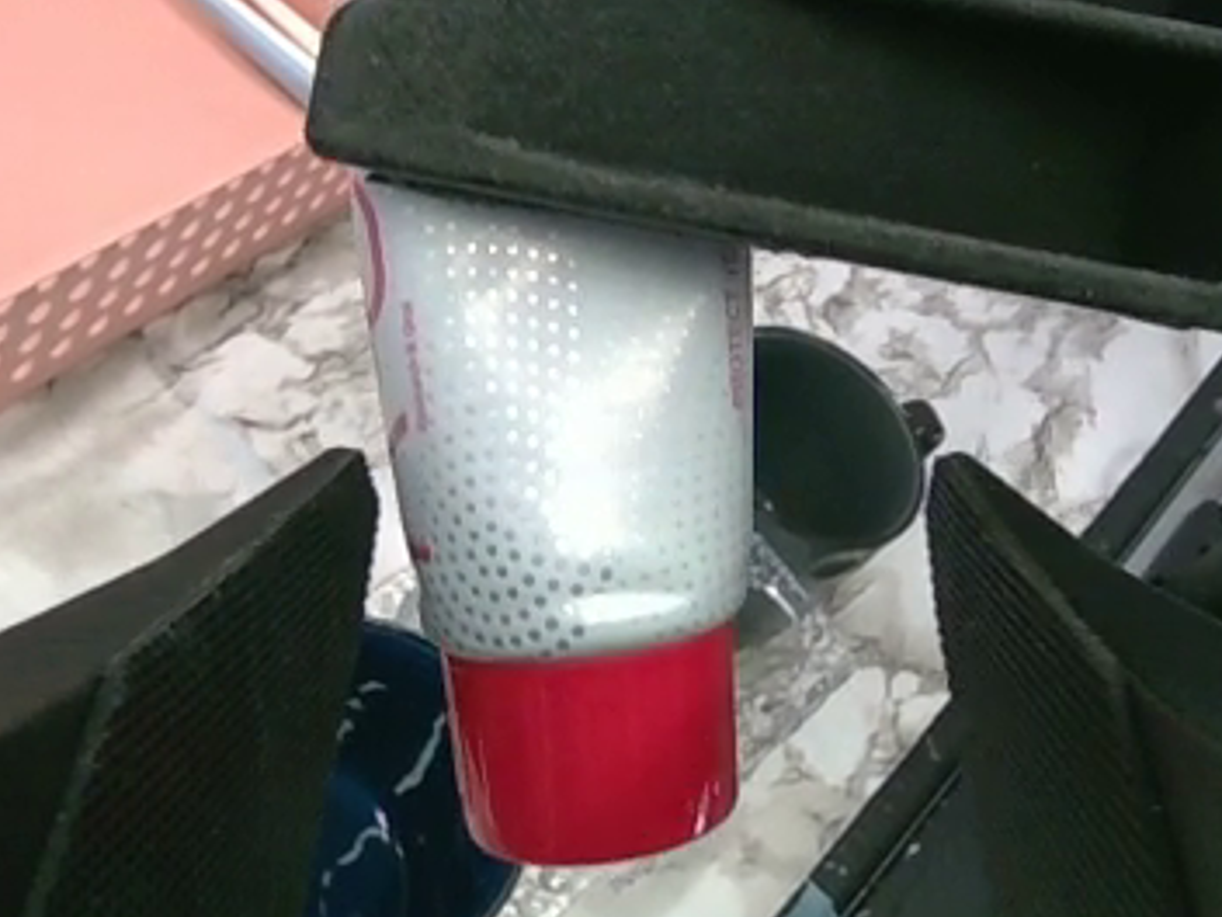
To fit around the red cap @ (595, 762), the fingers should spread three centimetres.
The Euclidean distance from the red cap @ (595, 762) to the toothpaste tube @ (564, 362) measures four centimetres.
The distance between the camera and the toothpaste tube @ (564, 362) comes out to twelve centimetres.
The red cap @ (595, 762) has a depth from the camera of twelve centimetres.
